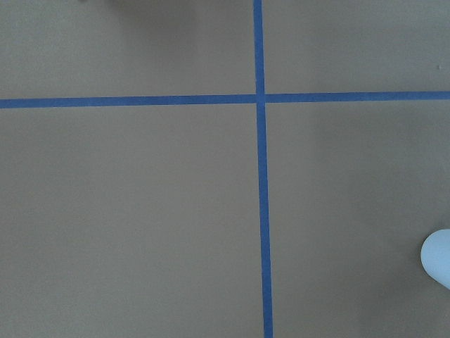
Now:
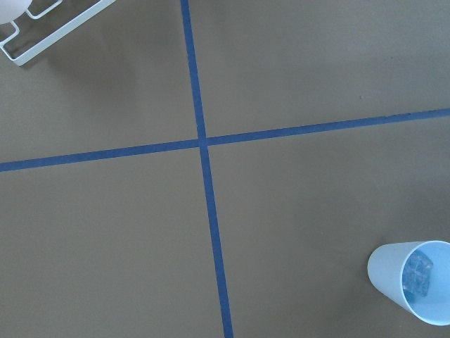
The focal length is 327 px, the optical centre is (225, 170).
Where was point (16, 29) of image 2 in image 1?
out of view
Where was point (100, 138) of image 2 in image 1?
[154, 83]
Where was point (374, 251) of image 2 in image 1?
[430, 234]
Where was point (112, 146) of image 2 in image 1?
[165, 93]
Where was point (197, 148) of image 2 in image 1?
[254, 105]
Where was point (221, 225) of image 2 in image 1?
[270, 188]
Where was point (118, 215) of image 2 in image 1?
[165, 166]
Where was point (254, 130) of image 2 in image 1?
[317, 91]
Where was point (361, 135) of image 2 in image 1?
[433, 109]
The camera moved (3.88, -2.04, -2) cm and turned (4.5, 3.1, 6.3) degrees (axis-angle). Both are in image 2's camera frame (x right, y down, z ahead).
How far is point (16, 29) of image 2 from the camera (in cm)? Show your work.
Same point in image 1: out of view, so can't triangulate
Depth by eye ≈ 38.7 cm
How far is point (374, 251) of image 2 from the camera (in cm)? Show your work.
Same point in image 1: (430, 234)
Lens distortion: small
Without the rotation = (430, 234) rotated by (-4.5, -3.1, -6.3) degrees = (416, 237)
Shift in x = 416 - 374 = 42 px
Pixels from centre = 416 - 225 = 191 px
Depth = (focal length * move right - pixels from centre * move ahead) / shift = (327 * 3.88 - 191 * (-2)) / 42 = (1268.76 - (-382)) / 42 = 1650.76 / 42 = 39.3 cm
